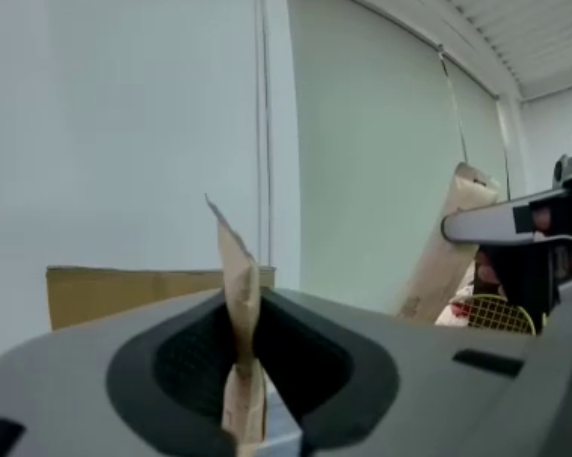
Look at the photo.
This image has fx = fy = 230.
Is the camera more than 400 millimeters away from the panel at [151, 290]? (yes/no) Yes.
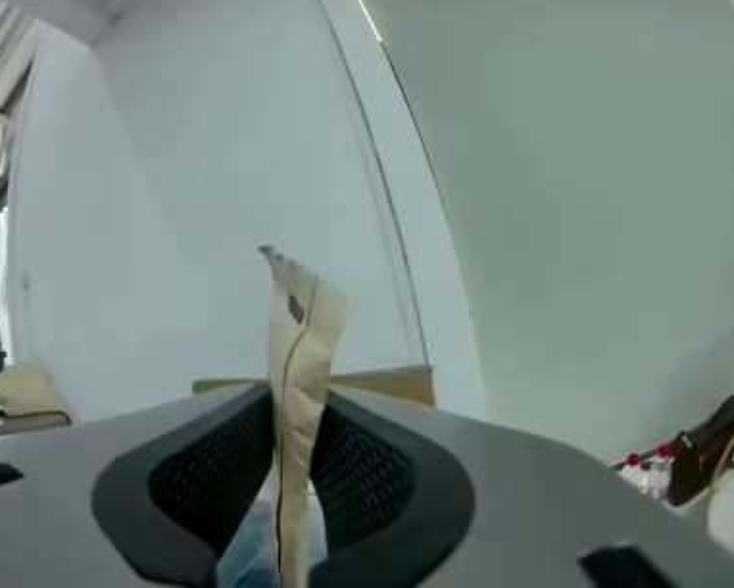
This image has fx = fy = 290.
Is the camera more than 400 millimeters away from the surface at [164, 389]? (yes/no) Yes.
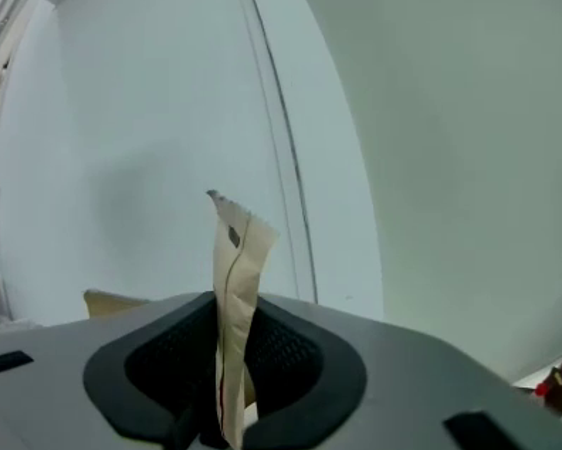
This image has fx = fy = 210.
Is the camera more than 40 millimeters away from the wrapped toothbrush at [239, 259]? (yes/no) Yes.
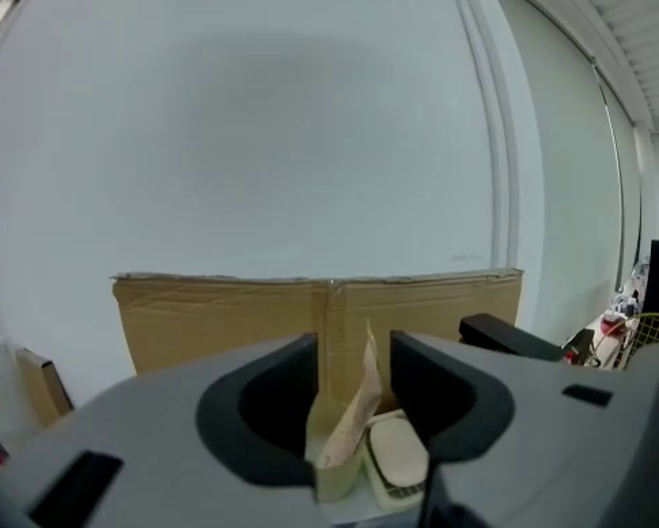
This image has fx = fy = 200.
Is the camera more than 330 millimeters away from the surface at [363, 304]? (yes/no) No.
